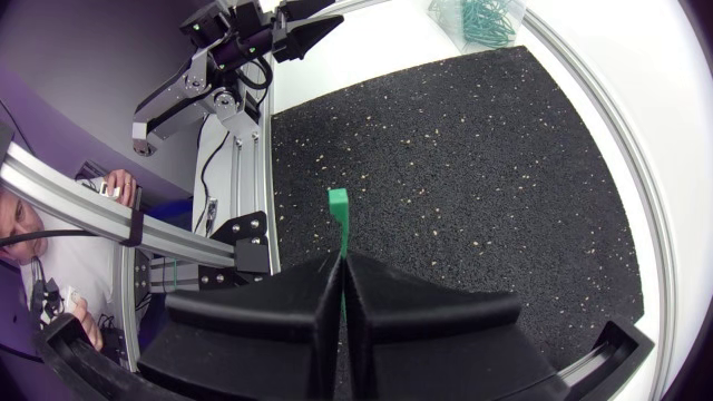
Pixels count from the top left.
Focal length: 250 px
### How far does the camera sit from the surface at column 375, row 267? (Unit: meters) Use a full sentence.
From where the picture was taken, the surface at column 375, row 267 is about 0.075 meters away.

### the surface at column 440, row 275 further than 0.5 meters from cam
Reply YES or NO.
NO

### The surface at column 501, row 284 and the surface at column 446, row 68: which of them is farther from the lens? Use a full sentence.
Checking the surface at column 501, row 284 against the surface at column 446, row 68, the farther from the camera turns out to be the surface at column 446, row 68.

